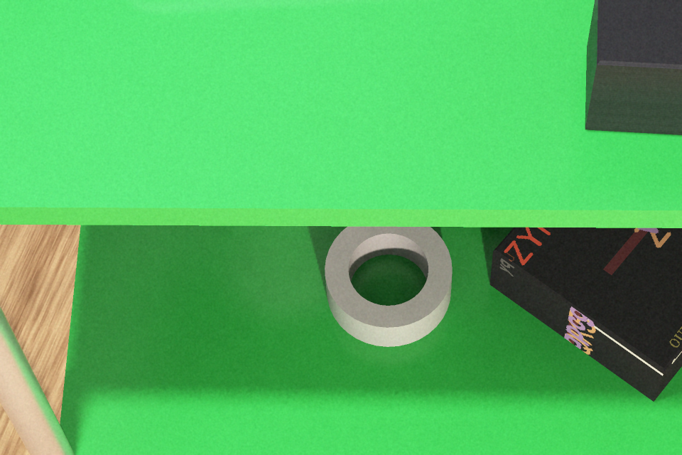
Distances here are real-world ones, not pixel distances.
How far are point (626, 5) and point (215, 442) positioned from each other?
0.932ft

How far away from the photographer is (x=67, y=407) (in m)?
0.682

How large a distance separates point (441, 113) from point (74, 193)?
107 millimetres

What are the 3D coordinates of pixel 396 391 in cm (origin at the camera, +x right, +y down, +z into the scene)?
(2.2, 6.5, 68.1)

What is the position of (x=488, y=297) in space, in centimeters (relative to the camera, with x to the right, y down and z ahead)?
(6.0, 2.9, 69.8)

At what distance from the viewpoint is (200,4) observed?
51.2 cm

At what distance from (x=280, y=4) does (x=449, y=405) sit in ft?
0.733

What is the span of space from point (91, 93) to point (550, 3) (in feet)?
0.452

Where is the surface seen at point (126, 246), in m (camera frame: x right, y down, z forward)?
(-0.089, 0.008, 0.714)

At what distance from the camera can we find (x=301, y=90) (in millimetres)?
497

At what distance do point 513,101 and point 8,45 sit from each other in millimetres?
150

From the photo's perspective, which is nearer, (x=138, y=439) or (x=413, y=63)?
(x=413, y=63)

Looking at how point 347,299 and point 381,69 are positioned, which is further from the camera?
point 347,299

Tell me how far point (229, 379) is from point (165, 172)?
213mm

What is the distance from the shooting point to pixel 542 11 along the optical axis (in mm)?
507

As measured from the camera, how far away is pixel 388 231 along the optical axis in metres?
0.692

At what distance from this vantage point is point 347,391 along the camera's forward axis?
0.681 m

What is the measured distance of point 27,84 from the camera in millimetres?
501

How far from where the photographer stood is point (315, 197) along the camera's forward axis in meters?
0.481

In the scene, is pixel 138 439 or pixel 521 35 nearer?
pixel 521 35

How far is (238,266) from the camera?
70.9cm
